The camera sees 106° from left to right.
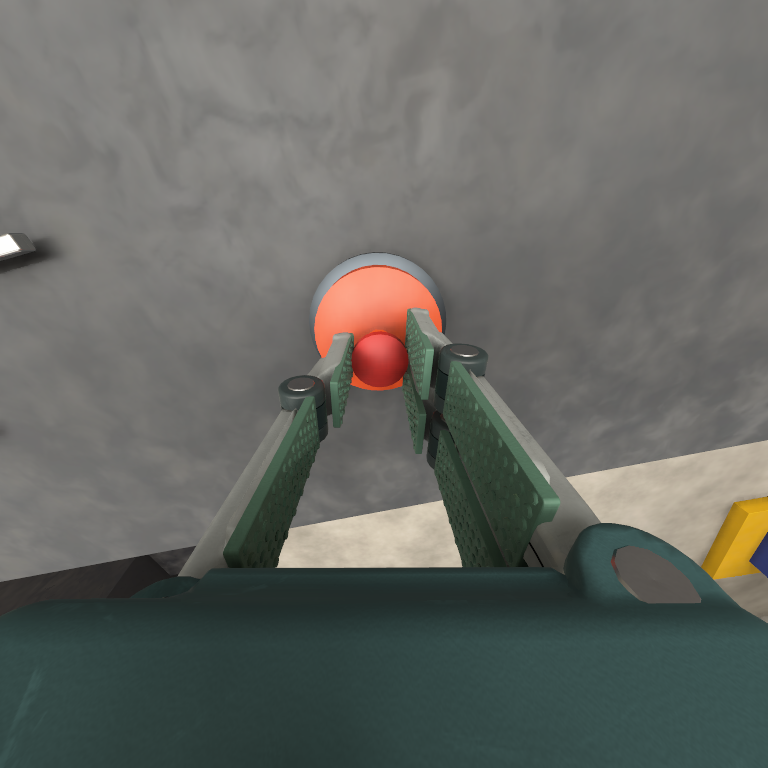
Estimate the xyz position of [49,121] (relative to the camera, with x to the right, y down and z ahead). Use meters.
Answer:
(-0.214, -0.168, 0.184)

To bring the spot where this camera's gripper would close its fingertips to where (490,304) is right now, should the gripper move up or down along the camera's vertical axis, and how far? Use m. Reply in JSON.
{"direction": "up", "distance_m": 0.058}

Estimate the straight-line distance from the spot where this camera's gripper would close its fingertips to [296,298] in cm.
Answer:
11.3

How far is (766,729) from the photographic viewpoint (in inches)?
1.14

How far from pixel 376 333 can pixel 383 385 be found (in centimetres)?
3.4

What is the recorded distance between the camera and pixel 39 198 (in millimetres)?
202

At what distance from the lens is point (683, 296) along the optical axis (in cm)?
25.0

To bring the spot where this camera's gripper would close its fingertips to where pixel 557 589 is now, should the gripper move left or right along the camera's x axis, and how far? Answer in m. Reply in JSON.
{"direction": "right", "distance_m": 0.029}

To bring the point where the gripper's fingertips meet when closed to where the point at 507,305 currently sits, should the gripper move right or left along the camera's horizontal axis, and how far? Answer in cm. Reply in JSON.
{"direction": "right", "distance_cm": 11.0}

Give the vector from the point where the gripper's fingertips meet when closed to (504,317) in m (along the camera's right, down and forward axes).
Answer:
(0.109, -0.048, 0.078)

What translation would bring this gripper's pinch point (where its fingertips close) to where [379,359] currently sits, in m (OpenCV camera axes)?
(0.000, -0.004, -0.003)

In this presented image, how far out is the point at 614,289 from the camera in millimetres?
245

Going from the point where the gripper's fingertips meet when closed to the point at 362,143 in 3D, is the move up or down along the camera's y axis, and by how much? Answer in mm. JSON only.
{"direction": "up", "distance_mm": 152}

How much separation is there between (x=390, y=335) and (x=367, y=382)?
0.034m

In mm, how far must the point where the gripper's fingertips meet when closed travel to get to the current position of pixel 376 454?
173

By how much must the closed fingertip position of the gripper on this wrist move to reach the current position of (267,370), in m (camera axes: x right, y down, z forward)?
(-0.107, -0.002, 0.095)

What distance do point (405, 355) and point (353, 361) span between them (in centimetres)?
3.2

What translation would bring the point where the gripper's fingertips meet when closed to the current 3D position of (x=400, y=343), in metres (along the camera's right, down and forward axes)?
(0.013, -0.014, -0.001)

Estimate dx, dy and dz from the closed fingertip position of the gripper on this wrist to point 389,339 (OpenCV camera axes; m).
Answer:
(0.006, -0.016, -0.004)

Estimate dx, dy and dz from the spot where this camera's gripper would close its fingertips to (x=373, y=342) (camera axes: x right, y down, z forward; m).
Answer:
(-0.004, -0.014, -0.004)
